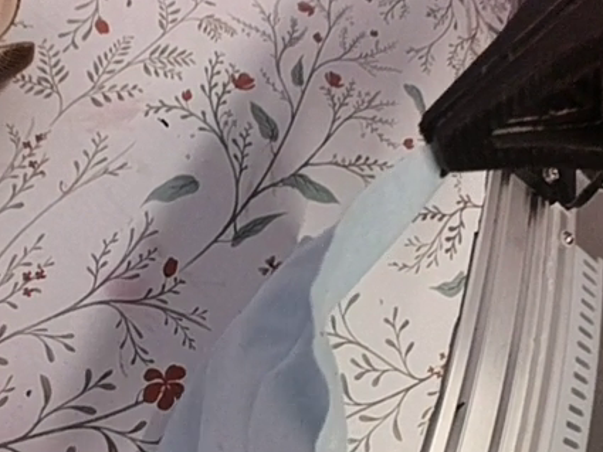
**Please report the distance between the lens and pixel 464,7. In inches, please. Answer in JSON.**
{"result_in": 14.6}

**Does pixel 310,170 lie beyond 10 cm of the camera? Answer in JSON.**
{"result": true}

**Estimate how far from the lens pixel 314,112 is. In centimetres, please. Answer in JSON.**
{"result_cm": 25.4}

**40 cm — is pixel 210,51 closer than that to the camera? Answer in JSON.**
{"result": true}

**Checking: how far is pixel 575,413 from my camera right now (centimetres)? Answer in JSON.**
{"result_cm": 25.4}

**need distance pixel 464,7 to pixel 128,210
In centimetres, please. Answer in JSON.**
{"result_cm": 32.9}

